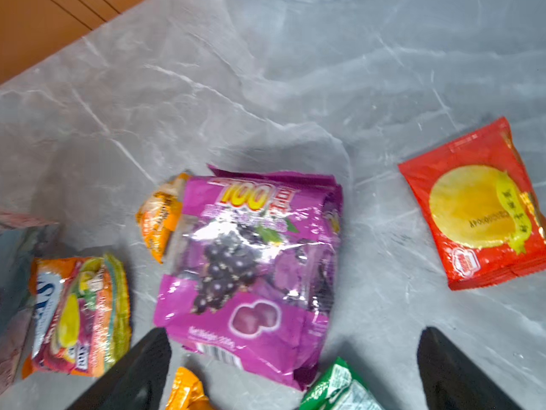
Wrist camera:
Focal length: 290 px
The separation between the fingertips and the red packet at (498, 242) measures 185 mm.
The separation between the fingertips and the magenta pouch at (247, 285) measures 143 mm.
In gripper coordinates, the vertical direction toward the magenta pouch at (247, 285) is down.
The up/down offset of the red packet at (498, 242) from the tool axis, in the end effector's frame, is 41 mm down.
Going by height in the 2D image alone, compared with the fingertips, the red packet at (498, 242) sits higher.
